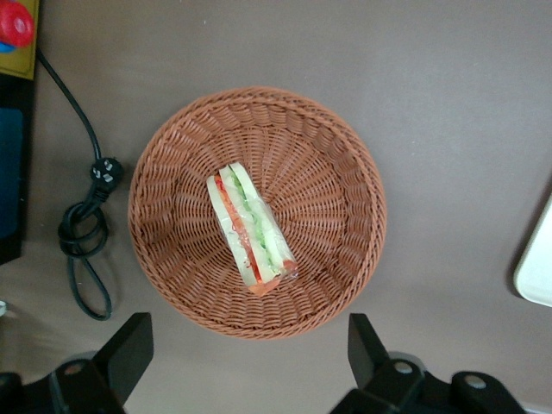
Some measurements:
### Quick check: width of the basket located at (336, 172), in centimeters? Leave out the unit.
28.9

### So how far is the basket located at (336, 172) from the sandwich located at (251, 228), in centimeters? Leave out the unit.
13.4

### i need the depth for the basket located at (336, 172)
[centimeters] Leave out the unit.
40.4

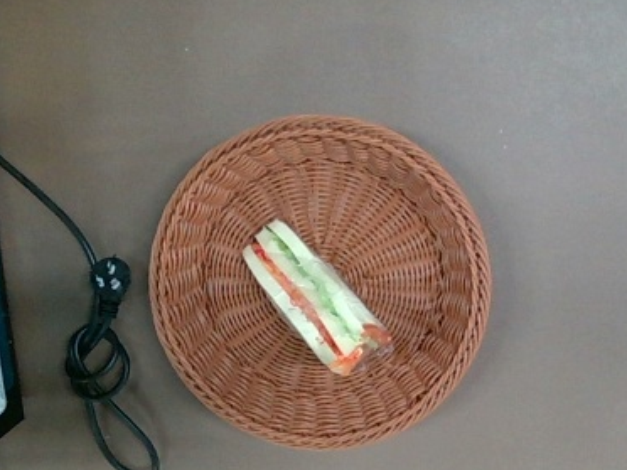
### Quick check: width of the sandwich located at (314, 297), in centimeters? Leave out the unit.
5.4

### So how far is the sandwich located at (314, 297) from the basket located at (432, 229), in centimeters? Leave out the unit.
13.4

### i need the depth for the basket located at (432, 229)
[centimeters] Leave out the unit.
58.1

